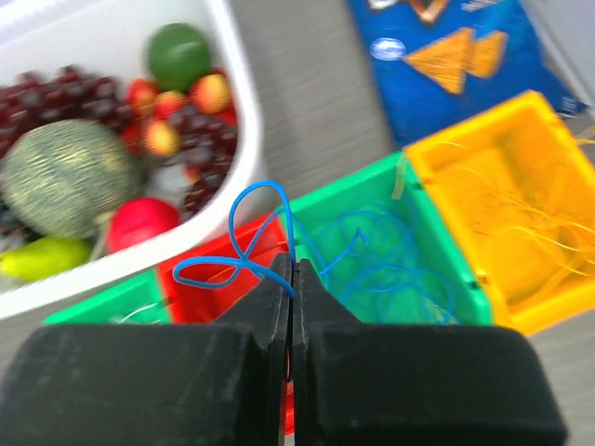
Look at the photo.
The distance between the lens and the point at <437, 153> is 0.31 metres.
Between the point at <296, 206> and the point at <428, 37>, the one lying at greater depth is the point at <428, 37>.
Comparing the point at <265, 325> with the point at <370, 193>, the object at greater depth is the point at <370, 193>.
